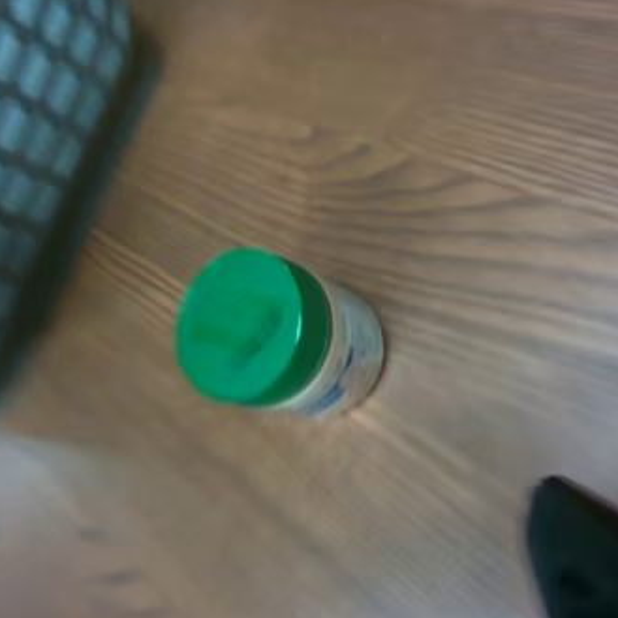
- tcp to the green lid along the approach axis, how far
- 150 mm.
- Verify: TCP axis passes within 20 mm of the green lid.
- No.
